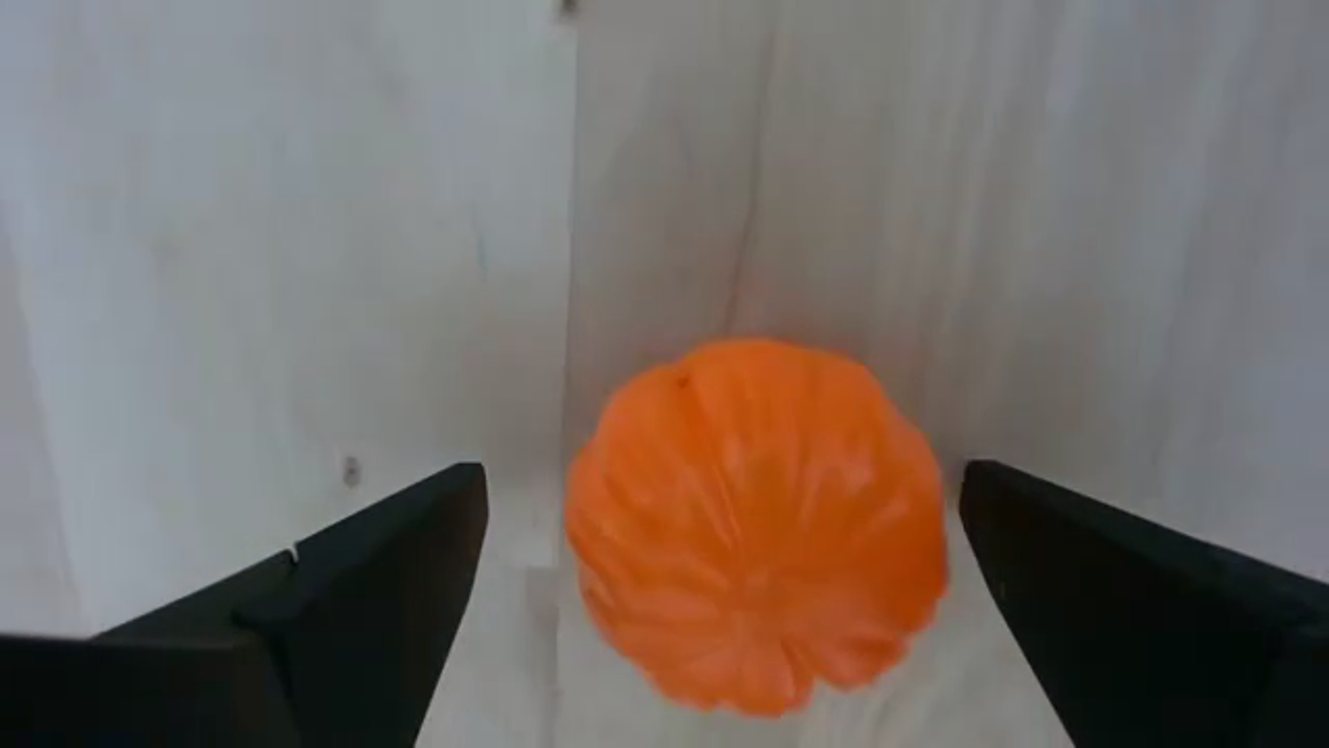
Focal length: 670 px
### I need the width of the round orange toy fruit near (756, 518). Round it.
About 0.05 meters

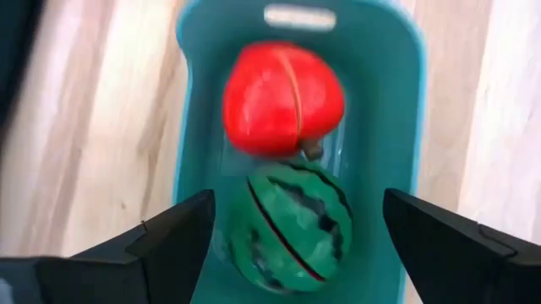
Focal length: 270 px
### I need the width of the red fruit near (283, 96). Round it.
About 0.06 meters

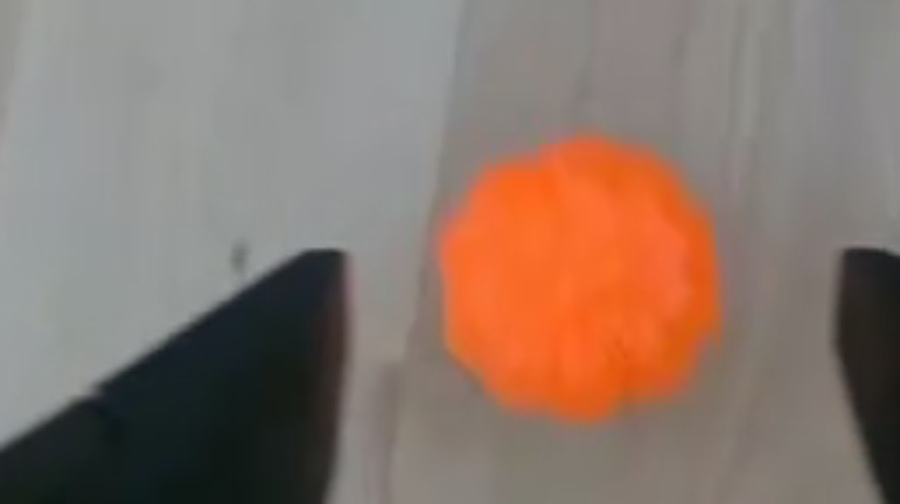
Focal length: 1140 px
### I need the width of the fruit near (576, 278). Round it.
About 0.05 meters

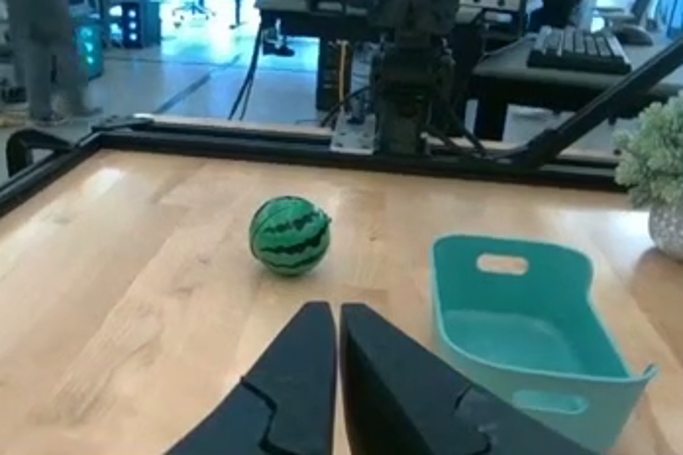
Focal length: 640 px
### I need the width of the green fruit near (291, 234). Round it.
About 0.06 meters

